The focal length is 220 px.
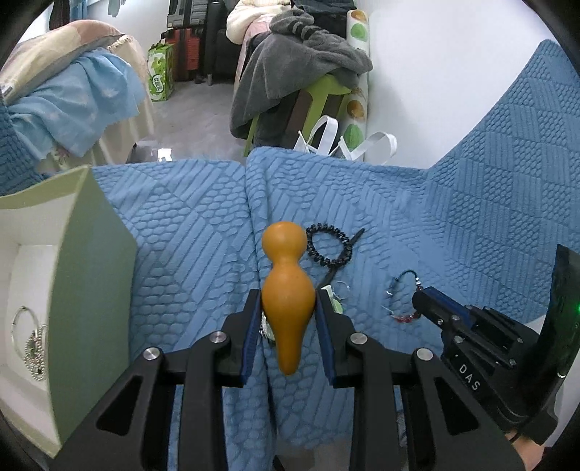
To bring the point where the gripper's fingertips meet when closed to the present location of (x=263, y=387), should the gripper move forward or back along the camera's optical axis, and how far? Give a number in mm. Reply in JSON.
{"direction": "forward", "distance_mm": 20}

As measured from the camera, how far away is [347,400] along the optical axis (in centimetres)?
16.1

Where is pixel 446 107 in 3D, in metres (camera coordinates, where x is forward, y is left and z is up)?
(0.378, -0.400, 0.329)

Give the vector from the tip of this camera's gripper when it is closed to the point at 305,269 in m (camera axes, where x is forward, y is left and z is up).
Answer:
(0.088, -0.019, 0.005)

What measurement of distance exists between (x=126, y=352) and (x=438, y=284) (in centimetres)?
37.6

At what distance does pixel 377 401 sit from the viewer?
0.156 feet

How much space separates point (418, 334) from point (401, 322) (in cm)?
3.3

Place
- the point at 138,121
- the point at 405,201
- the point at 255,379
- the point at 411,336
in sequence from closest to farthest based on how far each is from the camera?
the point at 255,379 → the point at 411,336 → the point at 405,201 → the point at 138,121

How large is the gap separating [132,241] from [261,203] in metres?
0.136

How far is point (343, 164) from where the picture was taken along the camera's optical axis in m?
0.320

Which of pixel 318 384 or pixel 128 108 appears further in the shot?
pixel 128 108

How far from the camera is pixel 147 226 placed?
20.0 centimetres

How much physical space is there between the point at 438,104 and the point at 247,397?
2.259ft

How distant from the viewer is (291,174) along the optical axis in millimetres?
279

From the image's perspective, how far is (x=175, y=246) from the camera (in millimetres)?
197

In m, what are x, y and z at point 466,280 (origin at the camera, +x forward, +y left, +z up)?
(0.278, -0.300, -0.069)

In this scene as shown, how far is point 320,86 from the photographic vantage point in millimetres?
508

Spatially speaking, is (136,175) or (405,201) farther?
(405,201)

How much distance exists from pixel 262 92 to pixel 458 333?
73.3 centimetres

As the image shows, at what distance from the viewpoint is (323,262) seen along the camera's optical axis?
0.222 metres

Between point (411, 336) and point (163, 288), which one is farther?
point (411, 336)

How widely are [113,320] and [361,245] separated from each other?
0.262 meters

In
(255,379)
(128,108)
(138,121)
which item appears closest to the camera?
(255,379)

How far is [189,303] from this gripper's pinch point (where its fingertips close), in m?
0.098

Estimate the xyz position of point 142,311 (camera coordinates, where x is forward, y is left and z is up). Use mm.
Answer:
(160, 128, -64)

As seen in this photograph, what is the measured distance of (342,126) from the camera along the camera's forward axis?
728 mm

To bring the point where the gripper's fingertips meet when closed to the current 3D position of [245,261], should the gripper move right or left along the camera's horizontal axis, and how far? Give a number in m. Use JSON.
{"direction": "left", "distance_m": 0.038}
